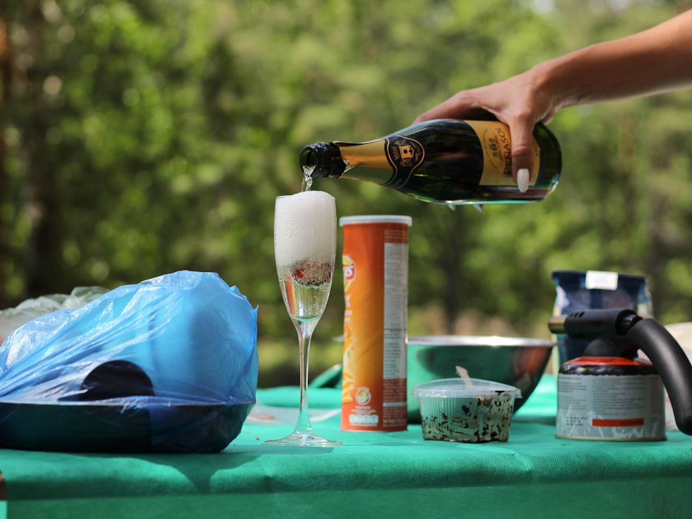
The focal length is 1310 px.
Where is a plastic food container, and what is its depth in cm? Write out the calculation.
Pixel: (466, 409)
Edge pixels: (420, 407), (511, 412)
Span in pixels = sqrt((511 - 420)^2 + (412 - 407)^2) = 91 px
True span: about 9.2 cm
Distance = focal length * true span / span in pixels = 1310 * 9.2 / 91 = 132.4 cm
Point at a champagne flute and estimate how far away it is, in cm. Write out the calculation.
Pixel: (306, 280)
Edge pixels: (304, 444), (306, 191)
Span in pixels = sqrt((306 - 304)^2 + (444 - 191)^2) = 253 px
True span: about 24.7 cm
Distance = focal length * true span / span in pixels = 1310 * 24.7 / 253 = 127.9 cm
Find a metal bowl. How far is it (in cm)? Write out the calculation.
Pixel: (477, 362)
Edge pixels: (407, 365), (549, 358)
Span in pixels = sqrt((549 - 407)^2 + (365 - 358)^2) = 142 px
True span: about 16.0 cm
Distance = focal length * true span / span in pixels = 1310 * 16.0 / 142 = 147.6 cm
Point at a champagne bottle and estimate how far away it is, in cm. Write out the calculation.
Pixel: (441, 162)
Edge pixels: (300, 158), (560, 165)
Span in pixels = sqrt((560 - 300)^2 + (165 - 158)^2) = 260 px
True span: about 30.2 cm
Distance = focal length * true span / span in pixels = 1310 * 30.2 / 260 = 152.2 cm
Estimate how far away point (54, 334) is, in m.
1.163
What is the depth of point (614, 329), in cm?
135.4
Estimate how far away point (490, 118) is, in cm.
155.4
